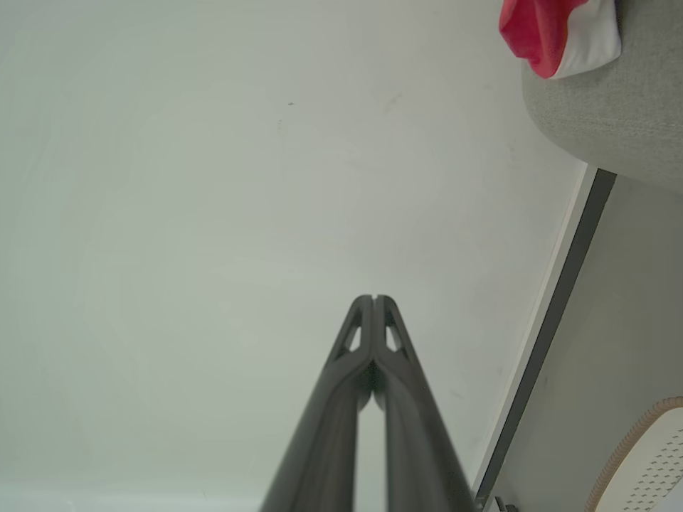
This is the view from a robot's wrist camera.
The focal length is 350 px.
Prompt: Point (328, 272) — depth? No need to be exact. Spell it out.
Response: sixty-nine centimetres

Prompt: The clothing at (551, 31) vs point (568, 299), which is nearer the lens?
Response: the clothing at (551, 31)

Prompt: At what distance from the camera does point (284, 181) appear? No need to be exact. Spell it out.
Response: sixty-three centimetres

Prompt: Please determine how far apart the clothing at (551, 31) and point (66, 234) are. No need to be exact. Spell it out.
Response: seventy-nine centimetres

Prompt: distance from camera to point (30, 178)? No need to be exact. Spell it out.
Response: sixty-three centimetres

